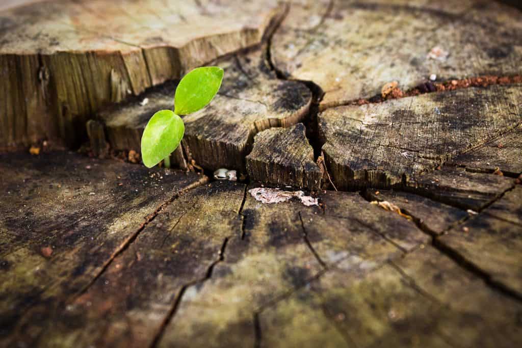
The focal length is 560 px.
Estimate how far from the lens the green sprout near <171, 121> is. Measure in centimeters. Just the number. Answer: 20.1
Please compare the surface at <365, 258> and the small green leaf near <161, 136> and say which is nearer to the camera. Answer: surface at <365, 258>
Distance between the small green leaf near <161, 136> and the green sprout near <171, 121> please
Measure in centimeters. Just the number. Answer: 0.7
From where this photo was taken, how far away is the surface at <175, 57> (centimeters)? Just the number. Answer: 25.0
